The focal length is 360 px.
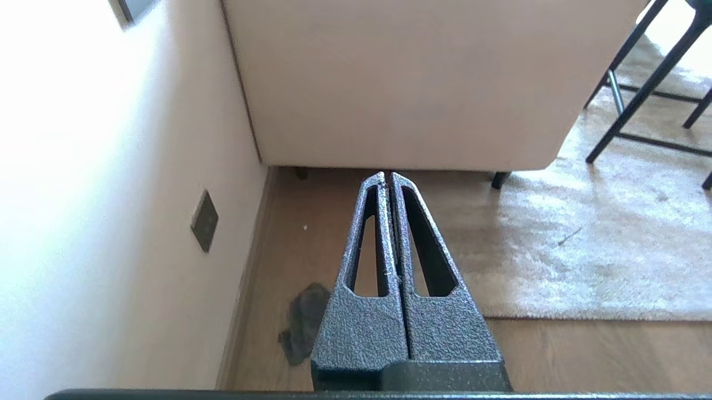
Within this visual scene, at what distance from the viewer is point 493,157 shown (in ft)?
3.310

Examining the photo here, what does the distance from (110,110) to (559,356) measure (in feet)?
3.288

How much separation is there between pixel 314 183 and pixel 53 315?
0.909m

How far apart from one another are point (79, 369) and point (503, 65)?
2.893 feet

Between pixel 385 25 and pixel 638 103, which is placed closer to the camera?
pixel 385 25

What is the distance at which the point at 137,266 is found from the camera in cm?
44.6

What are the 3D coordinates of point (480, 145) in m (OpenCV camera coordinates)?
(0.338, -0.162, 0.977)

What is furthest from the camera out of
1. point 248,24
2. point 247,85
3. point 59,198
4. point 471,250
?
point 471,250

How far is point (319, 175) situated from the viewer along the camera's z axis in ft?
4.021

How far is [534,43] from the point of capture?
2.493 feet

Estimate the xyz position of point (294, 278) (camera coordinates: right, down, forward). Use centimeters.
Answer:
(-16.3, 19.6, 97.7)

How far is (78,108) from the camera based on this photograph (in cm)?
33.9

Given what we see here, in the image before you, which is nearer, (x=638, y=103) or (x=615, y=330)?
(x=615, y=330)

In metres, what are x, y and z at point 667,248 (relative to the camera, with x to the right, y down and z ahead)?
(0.922, 0.126, 1.060)

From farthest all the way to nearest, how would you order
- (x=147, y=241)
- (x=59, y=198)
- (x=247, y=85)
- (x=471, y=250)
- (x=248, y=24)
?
(x=471, y=250), (x=247, y=85), (x=248, y=24), (x=147, y=241), (x=59, y=198)

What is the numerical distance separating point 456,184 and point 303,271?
0.578 m

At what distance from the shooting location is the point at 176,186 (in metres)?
0.537

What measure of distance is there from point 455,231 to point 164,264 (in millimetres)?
804

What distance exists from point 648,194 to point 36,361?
1543mm

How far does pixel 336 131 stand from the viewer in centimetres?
94.1

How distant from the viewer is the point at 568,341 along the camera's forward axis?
2.906 ft

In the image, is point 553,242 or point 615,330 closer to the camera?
point 615,330

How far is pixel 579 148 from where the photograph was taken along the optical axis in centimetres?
133.5
